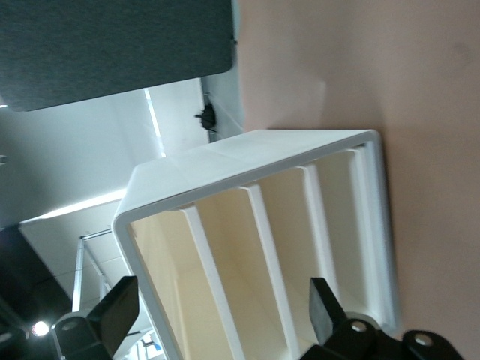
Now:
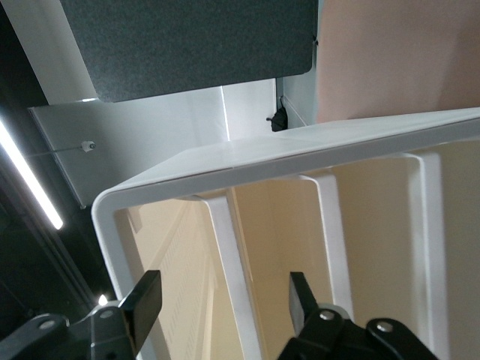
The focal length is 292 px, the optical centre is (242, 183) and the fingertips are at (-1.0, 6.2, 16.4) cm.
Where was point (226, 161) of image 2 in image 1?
[190, 183]
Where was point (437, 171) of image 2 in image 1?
[316, 177]
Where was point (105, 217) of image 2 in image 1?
[121, 230]
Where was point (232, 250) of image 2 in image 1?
[205, 247]
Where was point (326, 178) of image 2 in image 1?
[254, 186]
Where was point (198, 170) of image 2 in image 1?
[176, 192]
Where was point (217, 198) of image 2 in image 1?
[189, 207]
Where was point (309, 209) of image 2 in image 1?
[246, 206]
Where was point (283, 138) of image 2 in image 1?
[220, 154]
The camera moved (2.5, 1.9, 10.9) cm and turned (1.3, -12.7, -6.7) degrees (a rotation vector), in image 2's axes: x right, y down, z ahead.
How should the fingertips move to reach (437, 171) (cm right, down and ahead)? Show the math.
Same point in image 1: (316, 177)
Lens distortion: small
Without the rotation = (316, 177) rotated by (-1.3, 12.7, 6.7) degrees = (390, 197)
Shift in x = 390 − 437 = -47 px
Pixels from centre = 390 − 242 = 148 px
Depth = (focal length × move right − pixels from centre × move ahead) / shift = (292 × 2.5 − 148 × 10.9) / (-47) = (730 − 1613.2) / (-47) = -883.2 / (-47) = 18.8 cm
Right of the camera ≈ 12.8 cm
Down from the camera ≈ -0.8 cm
Offset = (right, down, depth) − fingertips = (12.8, -0.8, 18.8) − (-1.0, 6.2, 16.4) = (13.8, -7.0, 2.4) cm
If I closed now, would that point be between the fingertips? no
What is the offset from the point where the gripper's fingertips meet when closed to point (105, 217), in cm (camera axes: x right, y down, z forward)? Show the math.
Same point in image 1: (121, 230)
Lens distortion: small
Without the rotation = (121, 230) rotated by (-1.3, 12.7, 6.7) degrees = (187, 224)
Shift in x = 187 − 105 = 82 px
Pixels from centre = 187 − 242 = -55 px
Depth = (focal length × move right − pixels from centre × move ahead) / shift = (292 × 2.5 − (-55) × 10.9) / 82 = (730 − (-599.5)) / 82 = 1329.5 / 82 = 16.2 cm
Right of the camera = (x − centre x) × depth / focal length = (105 − 242) × 16.2 / 292 = -7.6 cm
Down from the camera = (y − centre y) × depth / focal length = (217 − 183) × 16.2 / 292 = 1.9 cm
Offset = (right, down, depth) − fingertips = (-7.6, 1.9, 16.2) − (-1.0, 6.2, 16.4) = (-6.6, -4.3, -0.2) cm
If I closed now, would that point be between the fingertips? no
